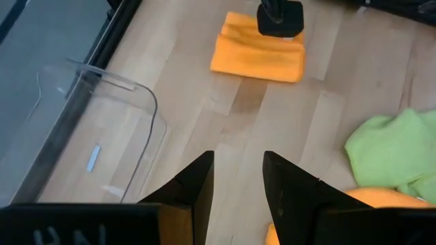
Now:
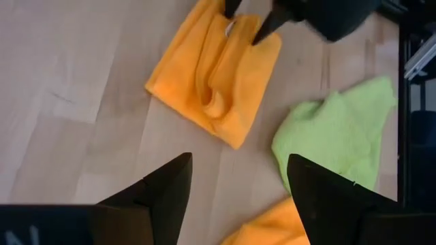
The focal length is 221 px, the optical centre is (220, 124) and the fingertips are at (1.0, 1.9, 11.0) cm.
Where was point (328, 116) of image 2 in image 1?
[400, 129]
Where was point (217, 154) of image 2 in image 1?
[301, 147]
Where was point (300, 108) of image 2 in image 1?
[374, 119]
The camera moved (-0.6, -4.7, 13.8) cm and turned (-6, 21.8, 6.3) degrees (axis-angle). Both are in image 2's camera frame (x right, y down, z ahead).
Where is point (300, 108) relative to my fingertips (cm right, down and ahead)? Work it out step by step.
In image 1: (374, 119)
Lens distortion: small
Without the rotation = (374, 119) rotated by (6, -21.8, -6.3) degrees = (270, 88)
Disparity in x = 270 − 300 = -30 px
Pixels from centre = 270 − 220 = 50 px
Depth = (focal length × move right − pixels from centre × move ahead) / disparity = (221 × (-0.6) − 50 × 13.8) / (-30) = (-132.6 − 690) / (-30) = -822.6 / (-30) = 27.4 cm
Right of the camera = (x − centre x) × depth / focal length = (300 − 220) × 27.4 / 221 = 9.9 cm
Down from the camera = (y − centre y) × depth / focal length = (108 − 124) × 27.4 / 221 = -2.0 cm
Offset = (right, down, depth) − fingertips = (9.9, -2.0, 27.4) − (1.0, 1.9, 11.0) = (8.9, -3.9, 16.4) cm
Between the fingers? no
